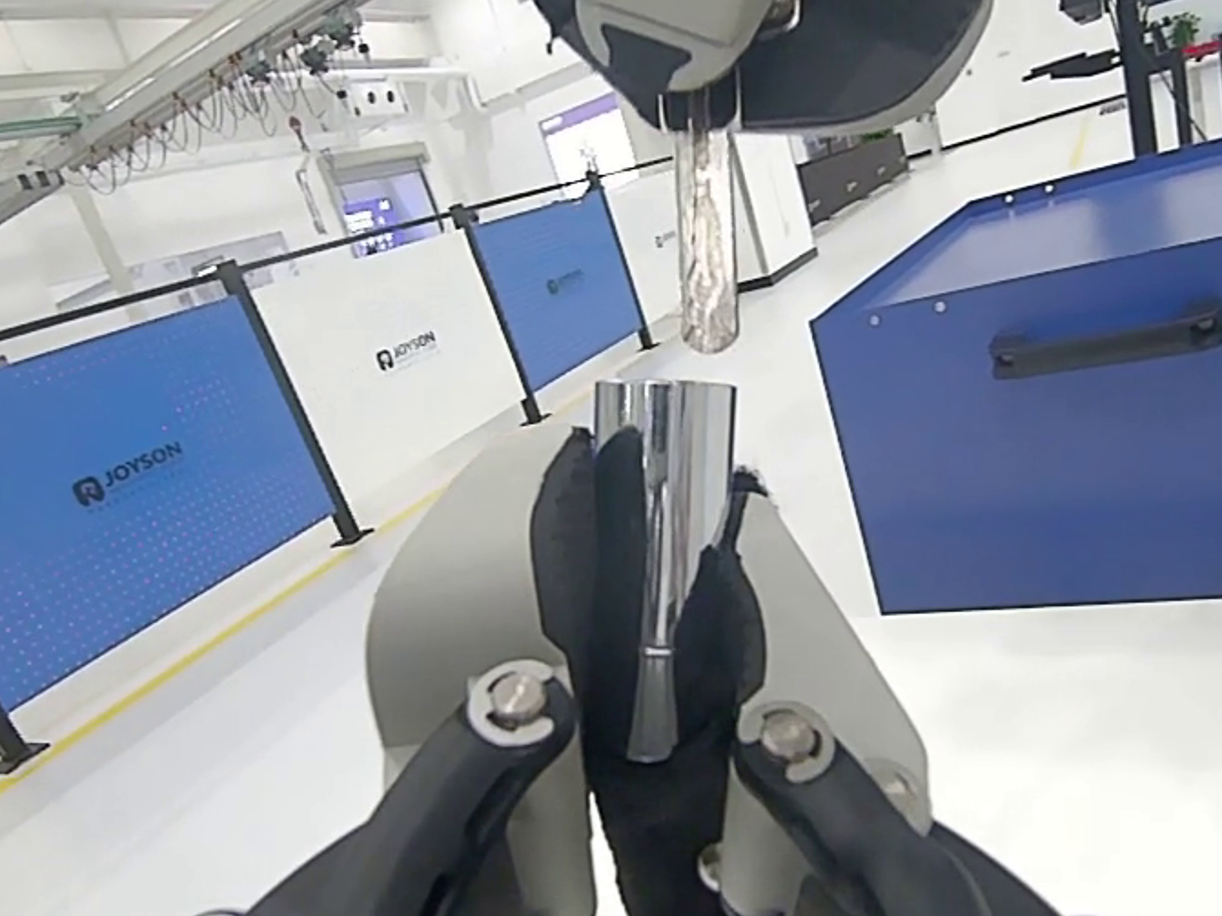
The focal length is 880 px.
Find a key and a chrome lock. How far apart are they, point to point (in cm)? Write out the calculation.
Key: at (707, 243), depth ≈ 11.4 cm
Chrome lock: at (671, 508), depth ≈ 11.5 cm
Gap across the image ≈ 3.5 cm
Depth gap = 11.5 − 11.4 = 0.1 cm
Straight-line distance = √(gap across the image² + depth gap²) = √(3.5² + 0.1²) = 3.5 cm
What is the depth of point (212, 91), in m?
5.764
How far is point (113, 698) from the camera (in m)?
2.952
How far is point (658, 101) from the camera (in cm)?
10.8
